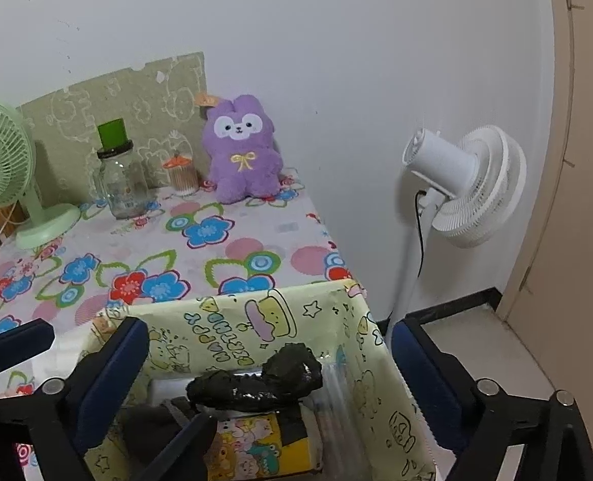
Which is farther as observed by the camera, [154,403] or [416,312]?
[416,312]

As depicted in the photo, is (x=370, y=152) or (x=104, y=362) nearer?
(x=104, y=362)

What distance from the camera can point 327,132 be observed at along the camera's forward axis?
676mm

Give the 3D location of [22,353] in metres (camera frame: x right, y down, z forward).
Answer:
(-0.134, 0.058, 0.103)

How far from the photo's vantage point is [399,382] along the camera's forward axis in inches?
5.83

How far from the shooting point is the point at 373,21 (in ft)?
1.812

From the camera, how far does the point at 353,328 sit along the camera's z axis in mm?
201

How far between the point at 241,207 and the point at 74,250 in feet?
1.031

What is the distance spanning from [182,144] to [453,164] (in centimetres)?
57.4

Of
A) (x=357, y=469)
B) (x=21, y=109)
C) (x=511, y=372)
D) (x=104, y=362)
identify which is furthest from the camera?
(x=511, y=372)

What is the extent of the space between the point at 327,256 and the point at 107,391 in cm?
35.1

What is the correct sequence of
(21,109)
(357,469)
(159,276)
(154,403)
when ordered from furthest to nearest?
1. (21,109)
2. (159,276)
3. (154,403)
4. (357,469)

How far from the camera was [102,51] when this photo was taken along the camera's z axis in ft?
1.535

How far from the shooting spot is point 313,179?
73.2 centimetres

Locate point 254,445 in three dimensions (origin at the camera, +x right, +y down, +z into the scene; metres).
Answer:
(-0.024, 0.133, 0.171)

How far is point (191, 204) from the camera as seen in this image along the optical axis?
565 millimetres

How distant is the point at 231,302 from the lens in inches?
8.24

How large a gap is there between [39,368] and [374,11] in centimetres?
83.6

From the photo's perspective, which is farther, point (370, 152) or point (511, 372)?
point (511, 372)

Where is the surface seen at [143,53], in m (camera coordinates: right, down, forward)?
(-0.303, -0.383, 0.498)

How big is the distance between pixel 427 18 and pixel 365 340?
74.8 centimetres

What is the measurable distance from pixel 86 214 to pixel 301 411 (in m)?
0.621

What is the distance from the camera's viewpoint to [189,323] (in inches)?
8.20
